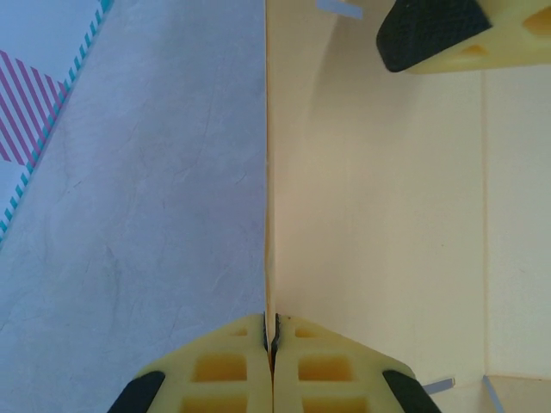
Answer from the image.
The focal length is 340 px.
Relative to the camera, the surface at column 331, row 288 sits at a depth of 15 cm.
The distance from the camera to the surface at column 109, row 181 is 26 cm.
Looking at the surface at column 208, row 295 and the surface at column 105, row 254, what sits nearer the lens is the surface at column 208, row 295.
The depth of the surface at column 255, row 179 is 21 cm.
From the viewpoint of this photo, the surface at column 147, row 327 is 23 cm away.
